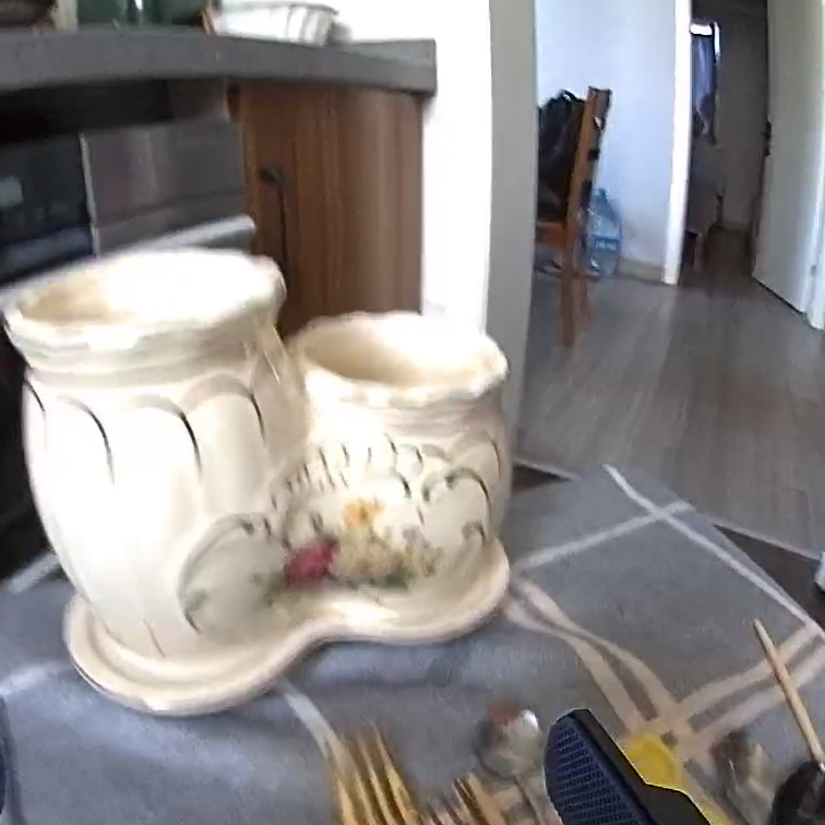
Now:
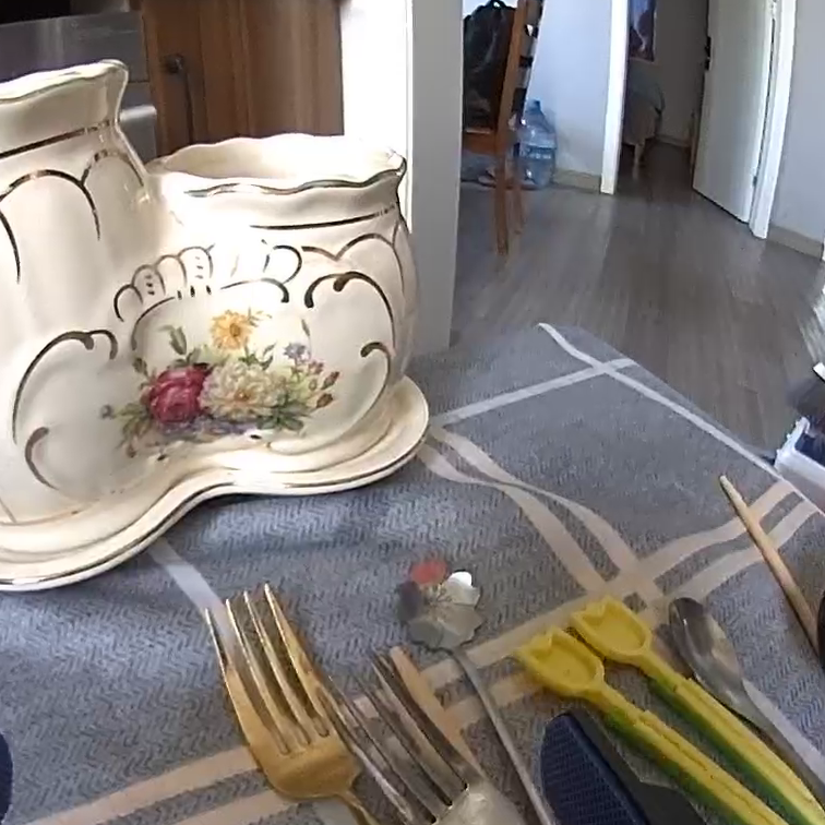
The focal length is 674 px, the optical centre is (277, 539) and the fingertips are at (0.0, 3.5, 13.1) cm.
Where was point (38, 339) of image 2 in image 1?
[208, 521]
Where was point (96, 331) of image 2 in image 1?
[254, 515]
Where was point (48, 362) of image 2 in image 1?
[214, 540]
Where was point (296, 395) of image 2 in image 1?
[406, 565]
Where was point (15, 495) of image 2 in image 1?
[167, 636]
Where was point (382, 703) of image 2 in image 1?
[459, 818]
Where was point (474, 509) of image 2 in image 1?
[541, 656]
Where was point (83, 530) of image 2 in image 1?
[219, 666]
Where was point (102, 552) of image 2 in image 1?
[235, 686]
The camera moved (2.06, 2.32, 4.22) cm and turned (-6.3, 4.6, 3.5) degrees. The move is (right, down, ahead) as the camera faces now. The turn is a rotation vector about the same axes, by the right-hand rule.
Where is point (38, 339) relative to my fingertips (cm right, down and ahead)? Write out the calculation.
Same point in image 1: (208, 521)
Lens distortion: too large to triangulate
Depth by eye ≈ 14.6 cm
Right of the camera ≈ -5.6 cm
Down from the camera ≈ -4.7 cm
Offset = (right, down, depth) − fingertips = (-5.6, -4.7, 14.6) − (0.0, 3.5, 13.1) = (-5.6, -8.2, 1.5) cm
Between the fingers? no
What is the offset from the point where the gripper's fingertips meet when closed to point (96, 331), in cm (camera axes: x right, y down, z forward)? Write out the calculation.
Same point in image 1: (254, 515)
Lens distortion: too large to triangulate
Depth by eye ≈ 15.3 cm
Right of the camera ≈ -4.4 cm
Down from the camera ≈ -5.0 cm
Offset = (right, down, depth) − fingertips = (-4.4, -5.0, 15.3) − (0.0, 3.5, 13.1) = (-4.4, -8.5, 2.2) cm
Between the fingers? no
